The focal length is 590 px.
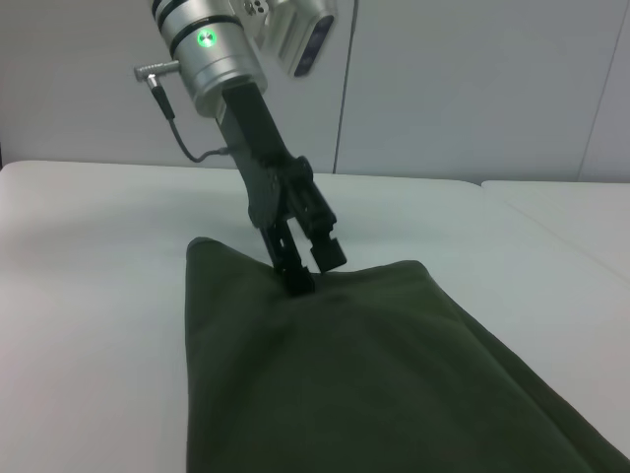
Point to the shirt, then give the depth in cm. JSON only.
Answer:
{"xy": [335, 374], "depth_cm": 35.9}

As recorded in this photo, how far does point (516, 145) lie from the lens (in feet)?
2.874

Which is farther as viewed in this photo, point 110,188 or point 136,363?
point 110,188

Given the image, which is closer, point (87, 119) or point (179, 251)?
point (179, 251)

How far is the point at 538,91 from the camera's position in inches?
33.34

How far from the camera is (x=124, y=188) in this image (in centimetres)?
66.8

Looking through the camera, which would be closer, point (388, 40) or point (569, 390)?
point (569, 390)

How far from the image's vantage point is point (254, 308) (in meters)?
0.410

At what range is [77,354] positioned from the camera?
1.234 feet

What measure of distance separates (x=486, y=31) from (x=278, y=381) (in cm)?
61.5

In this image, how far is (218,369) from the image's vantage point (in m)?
0.348

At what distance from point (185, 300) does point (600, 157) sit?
742mm

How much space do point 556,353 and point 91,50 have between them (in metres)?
0.583

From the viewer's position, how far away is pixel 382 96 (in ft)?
2.598

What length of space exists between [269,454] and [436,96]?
0.622 m

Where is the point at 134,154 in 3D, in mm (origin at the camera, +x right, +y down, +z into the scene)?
(-233, -104, 750)

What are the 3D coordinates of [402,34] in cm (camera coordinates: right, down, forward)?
(10.3, -25.8, 76.3)

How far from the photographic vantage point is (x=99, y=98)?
713mm
